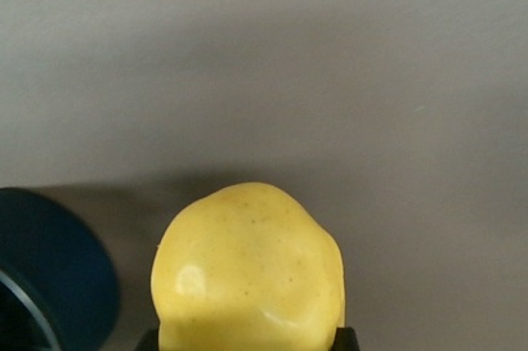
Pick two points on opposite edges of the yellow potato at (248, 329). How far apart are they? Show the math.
Actual size ≈ 5.0 cm
Edge pixels: (160, 329), (335, 329)
Size in pixels = 335 - 160 = 175 px
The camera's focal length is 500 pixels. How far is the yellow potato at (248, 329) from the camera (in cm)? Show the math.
Depth = focal length * actual size / size in pixels = 500 * 5.0 / 175 = 14.3 cm
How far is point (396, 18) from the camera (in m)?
0.291
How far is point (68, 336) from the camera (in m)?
0.317
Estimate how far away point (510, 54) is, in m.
0.286
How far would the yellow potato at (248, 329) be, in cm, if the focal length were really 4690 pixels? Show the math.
Depth = focal length * actual size / size in pixels = 4690 * 5.0 / 175 = 134.0 cm
